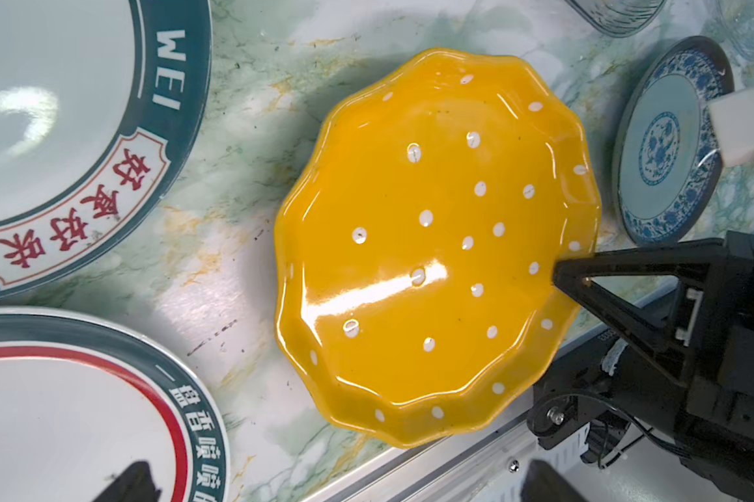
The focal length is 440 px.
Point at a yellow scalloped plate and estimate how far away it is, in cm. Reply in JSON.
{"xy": [437, 207], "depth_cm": 24.7}
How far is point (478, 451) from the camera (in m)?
0.339
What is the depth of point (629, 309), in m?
0.246
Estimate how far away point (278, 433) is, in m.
0.249
